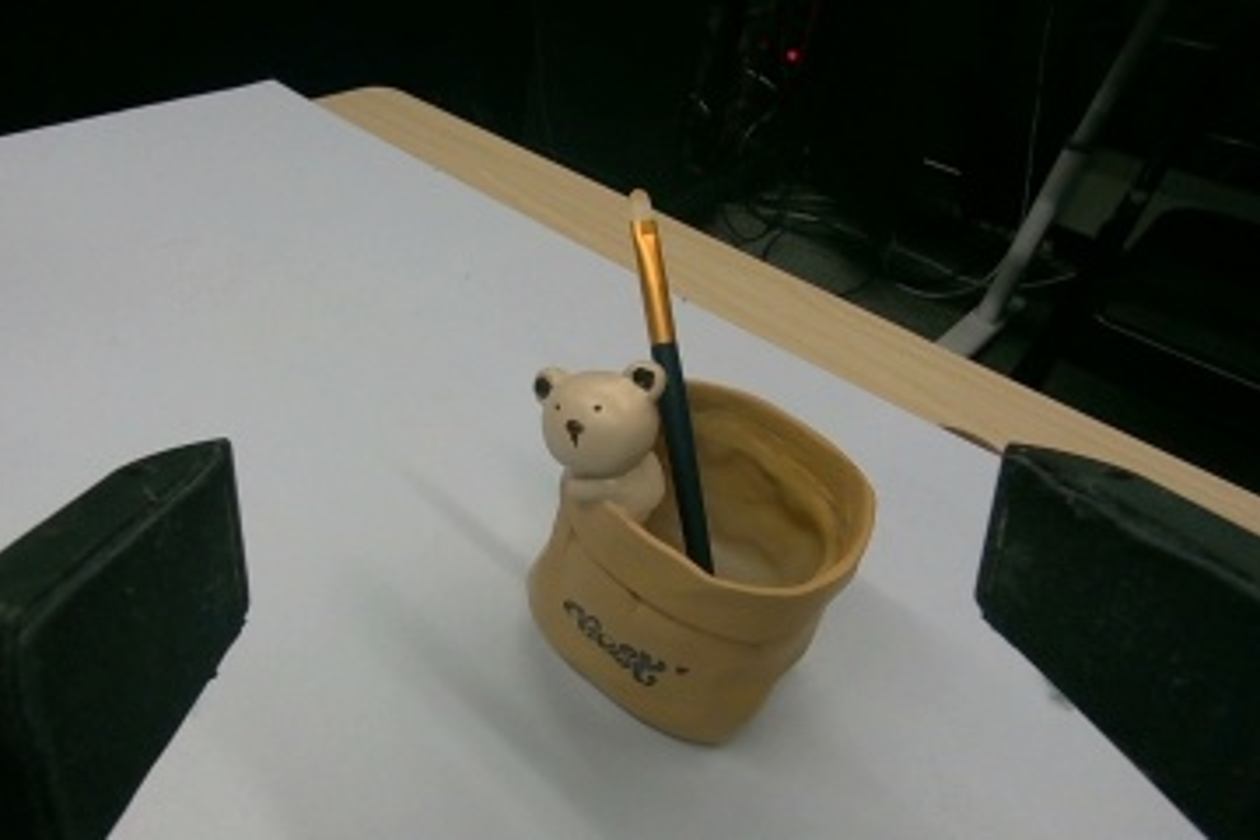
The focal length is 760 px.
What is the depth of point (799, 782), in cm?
21.3
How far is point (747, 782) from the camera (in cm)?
21.2
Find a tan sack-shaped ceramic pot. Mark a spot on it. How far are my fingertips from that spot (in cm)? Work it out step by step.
Where the fingertips would meet: at (604, 463), depth ≈ 11.2 cm
Tan sack-shaped ceramic pot: at (677, 638), depth ≈ 18.7 cm
Forward = object depth - fingertip depth = 18.7 - 11.2 = 7.5 cm
Right of the fingertips ≈ 2.4 cm
Down from the fingertips ≈ 4.8 cm
Distance = √(forward² + right² + down²) = √(7.5² + 2.4² + 4.8²) = 9.2 cm
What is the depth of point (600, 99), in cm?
153.7
